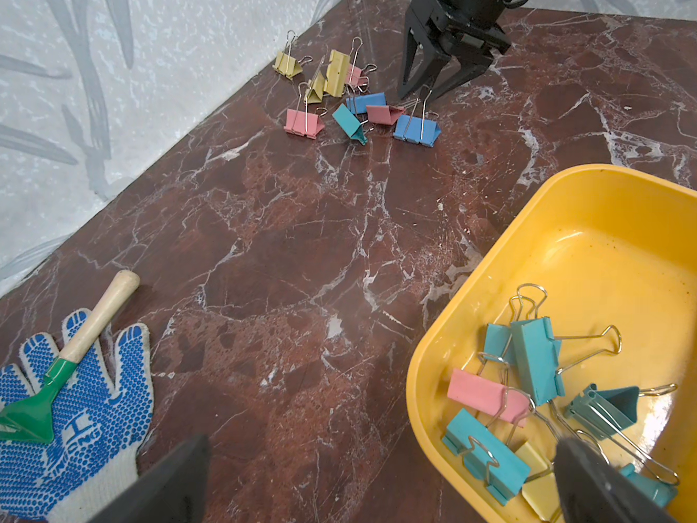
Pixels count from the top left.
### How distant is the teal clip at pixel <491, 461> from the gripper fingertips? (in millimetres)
roughly 151 millimetres

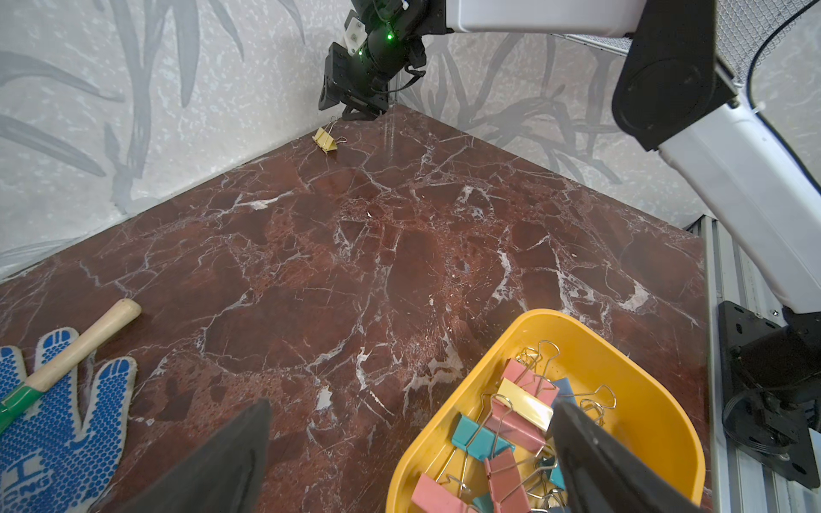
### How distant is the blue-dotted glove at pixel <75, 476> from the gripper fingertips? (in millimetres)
roughly 307 millimetres

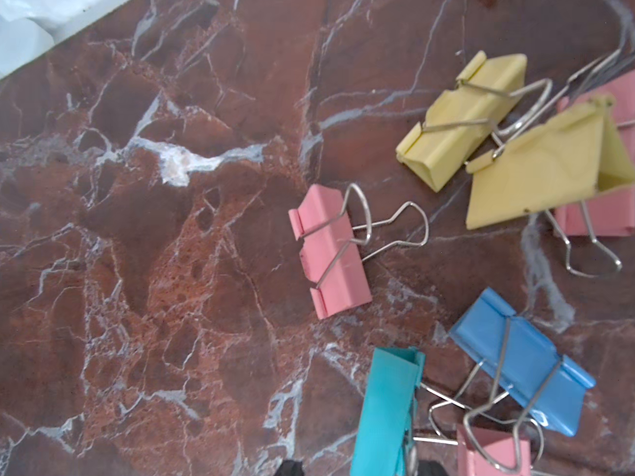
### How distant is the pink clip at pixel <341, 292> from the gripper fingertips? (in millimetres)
roughly 66 millimetres

